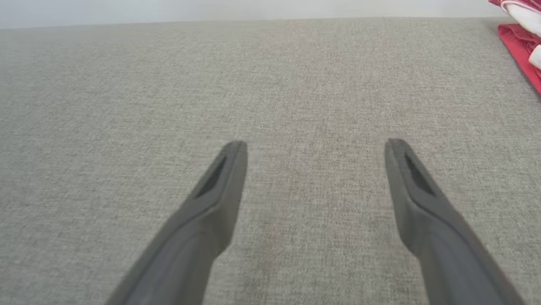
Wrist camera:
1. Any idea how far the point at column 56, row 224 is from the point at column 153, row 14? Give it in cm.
46.1 centimetres.
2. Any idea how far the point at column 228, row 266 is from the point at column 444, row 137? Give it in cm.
12.1 centimetres.
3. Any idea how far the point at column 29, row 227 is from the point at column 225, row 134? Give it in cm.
9.5 centimetres.
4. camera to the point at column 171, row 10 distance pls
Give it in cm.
54.0 centimetres.
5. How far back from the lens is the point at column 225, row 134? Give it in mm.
194 millimetres.
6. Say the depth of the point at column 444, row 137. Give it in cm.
16.7 centimetres.
